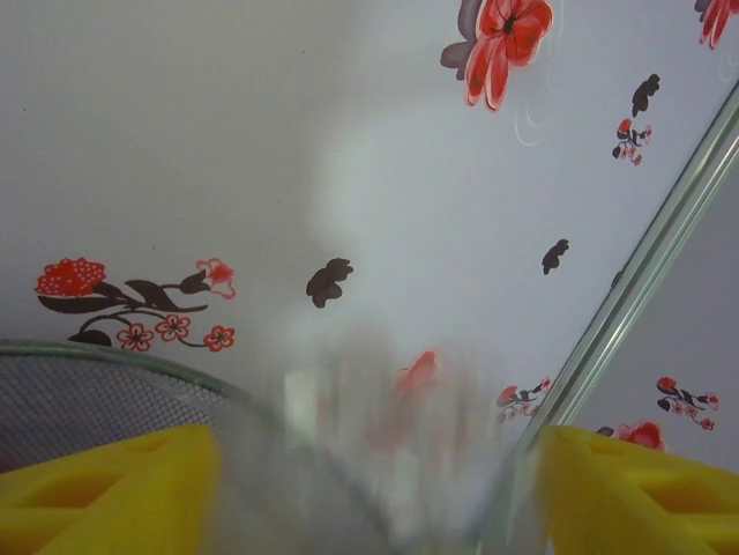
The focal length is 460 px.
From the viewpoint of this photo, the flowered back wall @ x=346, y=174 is 0.31 meters away.
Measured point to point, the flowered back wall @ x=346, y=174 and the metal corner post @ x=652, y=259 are 0.45 meters apart.
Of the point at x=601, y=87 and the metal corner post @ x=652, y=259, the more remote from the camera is the metal corner post @ x=652, y=259.
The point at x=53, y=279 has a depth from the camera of 0.24 meters.
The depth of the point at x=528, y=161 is 0.40 meters.
